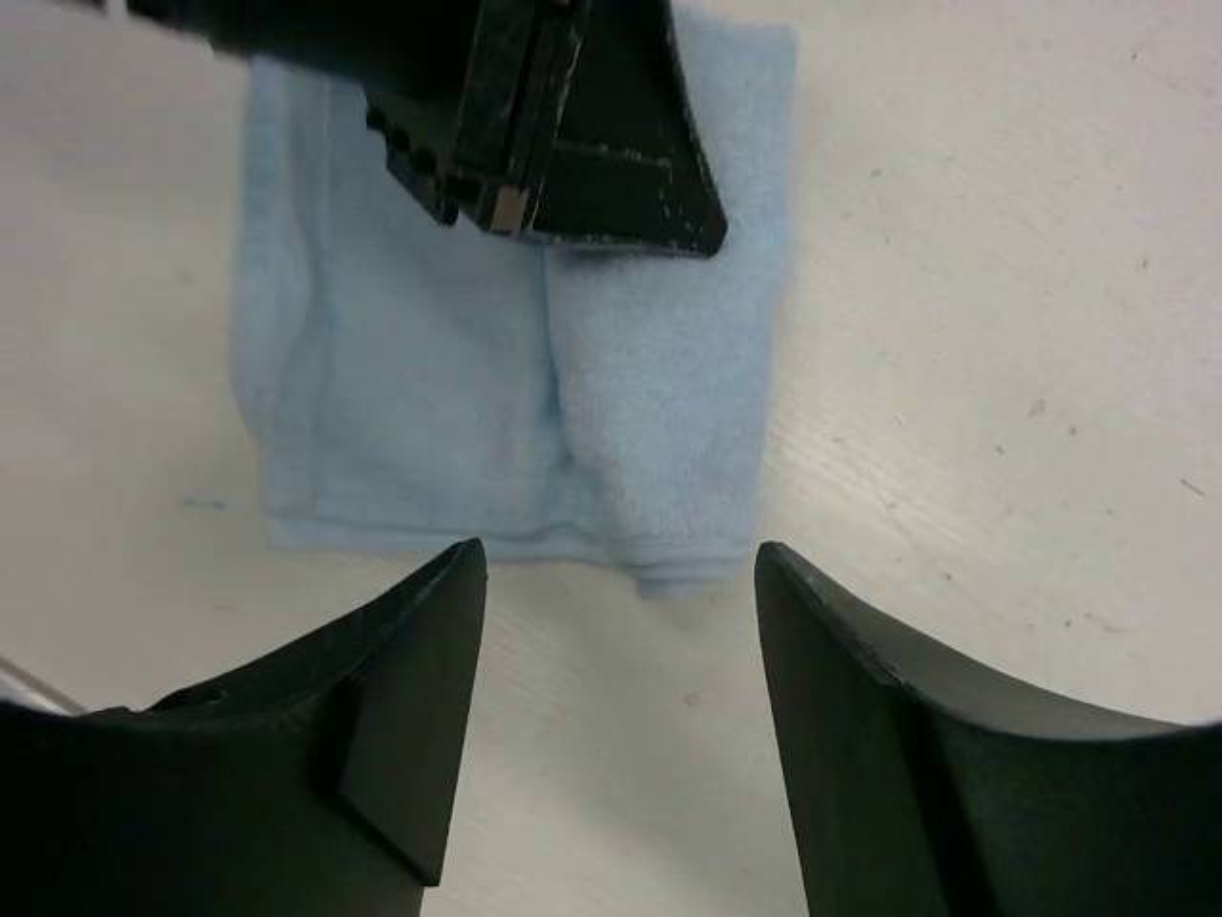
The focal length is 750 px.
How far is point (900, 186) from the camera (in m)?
0.27
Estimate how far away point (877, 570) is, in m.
0.26
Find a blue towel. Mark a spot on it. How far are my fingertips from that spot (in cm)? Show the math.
Where the fingertips would meet: pixel (619, 561), depth ≈ 14.9 cm
Blue towel: pixel (443, 386), depth ≈ 25.9 cm
Ahead = object depth − fingertip depth = 25.9 − 14.9 = 11.0 cm
Right of the fingertips ≈ -6.1 cm
Down from the fingertips ≈ -4.7 cm
Straight-line distance = √(ahead² + right² + down²) = √(11.0² + (-6.1)² + (-4.7)²) = 13.4 cm
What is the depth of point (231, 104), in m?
0.26
